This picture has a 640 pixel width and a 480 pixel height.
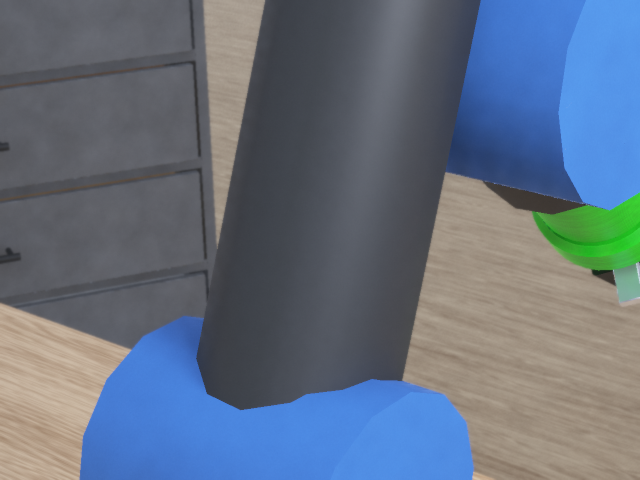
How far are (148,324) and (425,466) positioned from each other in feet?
5.737

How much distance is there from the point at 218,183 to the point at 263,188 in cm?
304.6

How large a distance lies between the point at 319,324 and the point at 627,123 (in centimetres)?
14.7

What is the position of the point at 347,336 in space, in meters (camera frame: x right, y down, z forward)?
(0.010, 0.034, 0.567)

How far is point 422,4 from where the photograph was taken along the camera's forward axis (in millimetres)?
556

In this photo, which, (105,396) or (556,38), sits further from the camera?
(105,396)

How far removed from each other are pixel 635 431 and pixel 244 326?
2.006 m

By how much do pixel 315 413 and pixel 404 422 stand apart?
0.108 ft

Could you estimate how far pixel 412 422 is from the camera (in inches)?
22.51

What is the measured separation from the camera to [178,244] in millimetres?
2285

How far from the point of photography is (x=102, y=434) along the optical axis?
0.597 metres

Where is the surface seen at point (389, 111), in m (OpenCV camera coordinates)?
(0.024, -0.045, 0.559)

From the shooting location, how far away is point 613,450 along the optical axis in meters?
2.437

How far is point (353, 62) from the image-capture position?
1.821ft

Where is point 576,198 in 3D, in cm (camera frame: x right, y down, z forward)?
(9.6, -1.6, 59.6)

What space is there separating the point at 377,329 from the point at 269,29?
0.115m

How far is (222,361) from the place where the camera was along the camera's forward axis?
22.79 inches

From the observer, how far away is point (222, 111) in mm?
4117

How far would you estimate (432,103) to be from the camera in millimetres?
568
